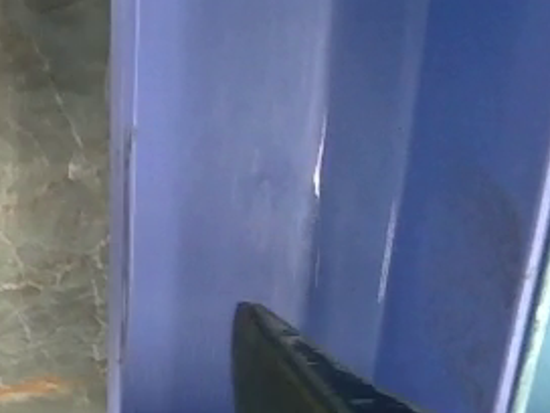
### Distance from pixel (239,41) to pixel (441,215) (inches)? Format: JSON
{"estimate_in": 2.4}

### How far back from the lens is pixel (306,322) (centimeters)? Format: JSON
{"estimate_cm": 23.9}

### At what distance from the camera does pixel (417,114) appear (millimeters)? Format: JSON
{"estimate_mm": 217}

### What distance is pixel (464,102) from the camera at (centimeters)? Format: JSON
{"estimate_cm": 19.4}

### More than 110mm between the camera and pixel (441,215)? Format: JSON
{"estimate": true}

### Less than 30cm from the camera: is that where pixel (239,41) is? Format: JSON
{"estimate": true}

